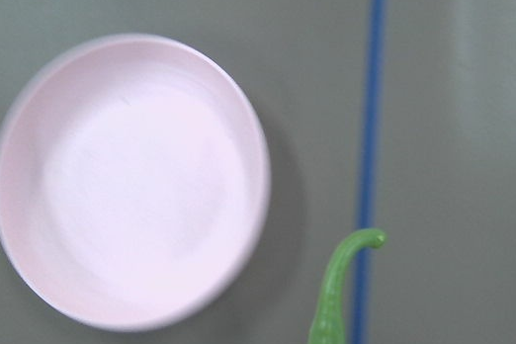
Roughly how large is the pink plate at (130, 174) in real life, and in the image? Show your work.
Actual span: about 19.9 cm
Edge pixels: (28, 284), (232, 80)
Span in the image = sqrt((232 - 28)^2 + (284 - 80)^2) = 288 px
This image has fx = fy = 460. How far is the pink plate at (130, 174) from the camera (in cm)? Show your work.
Distance from the camera = focal length * actual span / span in the image = 460 * 19.9 / 288 = 31.8 cm
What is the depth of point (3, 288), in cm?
34.7
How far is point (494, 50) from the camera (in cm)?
32.2
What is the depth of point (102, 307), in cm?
32.0
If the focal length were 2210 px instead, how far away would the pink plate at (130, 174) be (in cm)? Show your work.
Distance from the camera = focal length * actual span / span in the image = 2210 * 19.9 / 288 = 152.7 cm
